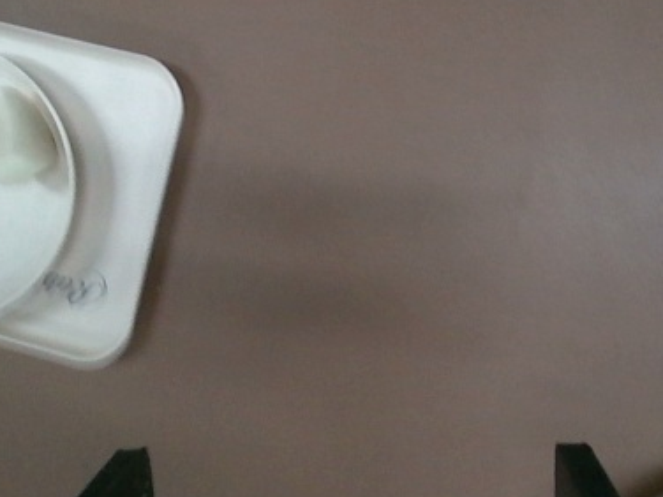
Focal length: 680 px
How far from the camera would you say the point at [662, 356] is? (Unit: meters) The camera is 0.438 m from the point at [662, 356].
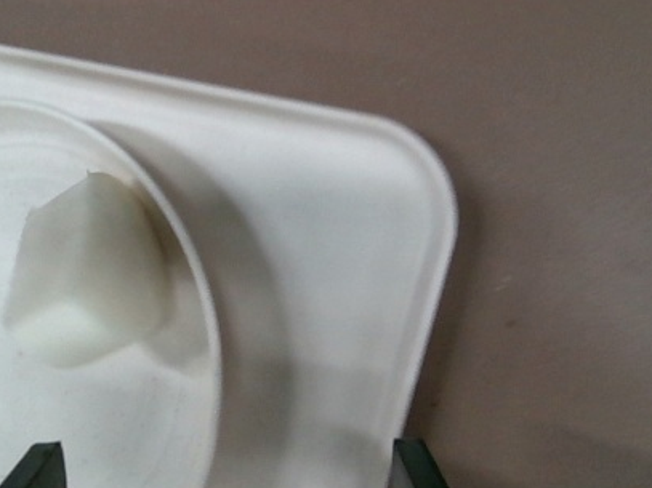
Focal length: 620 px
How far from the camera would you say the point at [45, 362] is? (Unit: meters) The camera is 0.224 m from the point at [45, 362].
